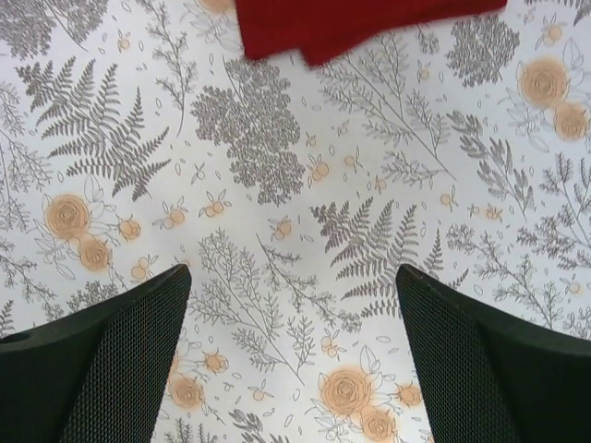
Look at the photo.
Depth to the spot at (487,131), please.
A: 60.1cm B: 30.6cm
B: 30.6cm

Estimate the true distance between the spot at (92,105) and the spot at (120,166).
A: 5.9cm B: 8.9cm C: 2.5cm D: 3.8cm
A: 5.9cm

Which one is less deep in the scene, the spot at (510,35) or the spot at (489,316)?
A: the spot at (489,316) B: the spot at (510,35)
A: the spot at (489,316)

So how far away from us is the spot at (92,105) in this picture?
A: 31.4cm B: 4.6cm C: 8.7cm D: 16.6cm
A: 31.4cm

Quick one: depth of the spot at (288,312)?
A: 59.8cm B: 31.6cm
B: 31.6cm

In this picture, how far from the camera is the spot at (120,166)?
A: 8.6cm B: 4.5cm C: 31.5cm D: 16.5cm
C: 31.5cm

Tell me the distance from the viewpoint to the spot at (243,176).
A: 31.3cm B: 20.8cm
A: 31.3cm

